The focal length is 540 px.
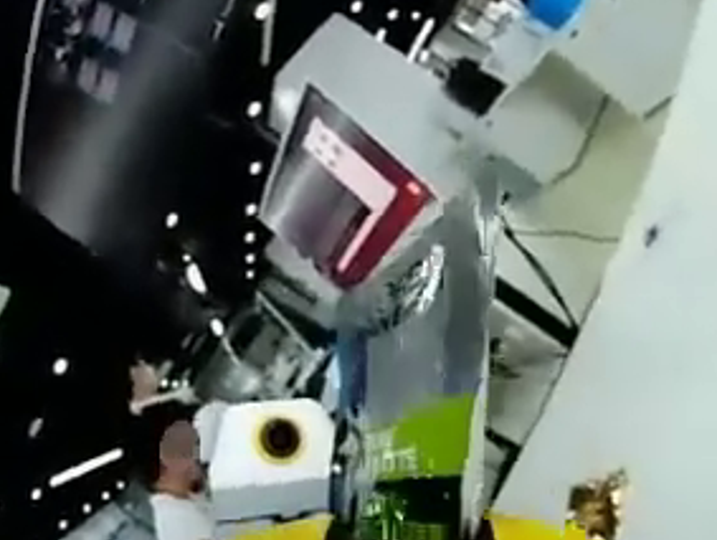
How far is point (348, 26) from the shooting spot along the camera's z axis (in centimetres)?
479.8

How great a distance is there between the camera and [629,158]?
2.71 meters

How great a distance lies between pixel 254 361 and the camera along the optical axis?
15.703ft

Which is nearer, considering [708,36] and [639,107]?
[708,36]

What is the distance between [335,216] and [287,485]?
56.7 centimetres

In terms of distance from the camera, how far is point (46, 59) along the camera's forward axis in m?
0.68

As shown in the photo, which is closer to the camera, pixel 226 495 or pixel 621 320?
pixel 226 495

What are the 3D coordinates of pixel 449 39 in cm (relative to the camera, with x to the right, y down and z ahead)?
(91.8, -243.8, 522.4)

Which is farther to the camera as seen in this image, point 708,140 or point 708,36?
point 708,36

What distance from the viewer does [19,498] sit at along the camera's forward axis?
436.6 cm

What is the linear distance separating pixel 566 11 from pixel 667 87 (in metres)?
0.73

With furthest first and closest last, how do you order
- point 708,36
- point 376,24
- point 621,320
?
point 376,24 → point 708,36 → point 621,320

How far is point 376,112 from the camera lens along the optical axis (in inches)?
182.55

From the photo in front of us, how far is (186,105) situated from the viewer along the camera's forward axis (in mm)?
669

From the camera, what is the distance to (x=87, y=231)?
2.822 feet

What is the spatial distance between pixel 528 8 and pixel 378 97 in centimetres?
198.9

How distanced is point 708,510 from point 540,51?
10.621 feet

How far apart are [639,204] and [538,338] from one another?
1562mm

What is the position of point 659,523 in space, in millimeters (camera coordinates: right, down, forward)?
(186, 160, 270)

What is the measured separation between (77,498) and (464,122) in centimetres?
532.5

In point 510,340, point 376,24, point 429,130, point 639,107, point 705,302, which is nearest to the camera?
point 705,302

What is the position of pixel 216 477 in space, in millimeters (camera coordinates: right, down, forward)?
(-74, 105, 253)

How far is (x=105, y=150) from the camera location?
0.75 meters
